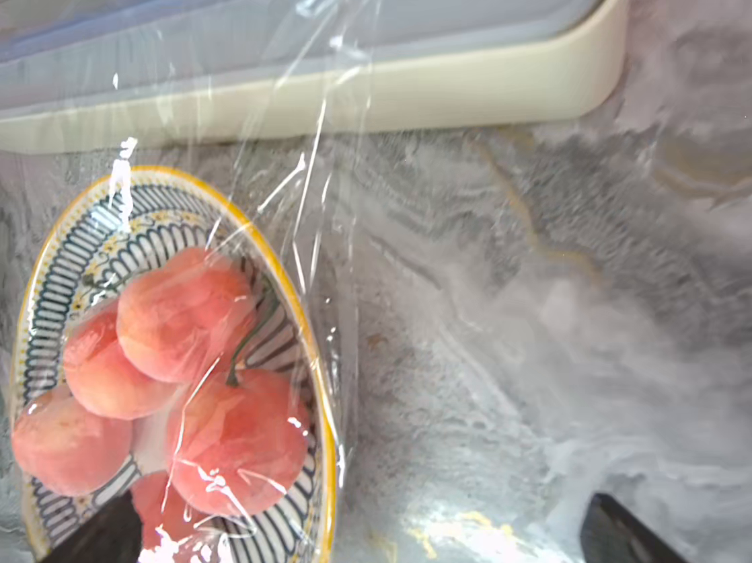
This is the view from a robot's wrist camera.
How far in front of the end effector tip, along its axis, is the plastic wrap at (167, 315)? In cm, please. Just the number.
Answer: 7.6
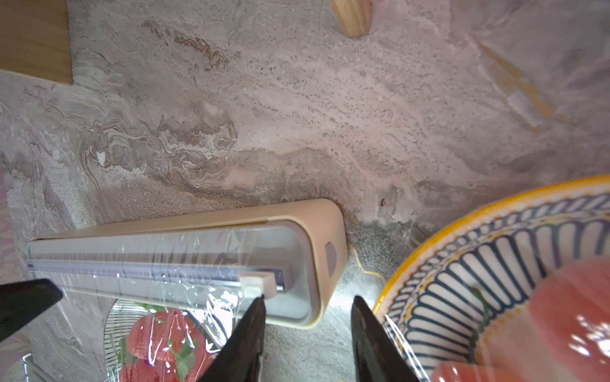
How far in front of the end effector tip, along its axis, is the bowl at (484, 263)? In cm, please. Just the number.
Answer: 2.3
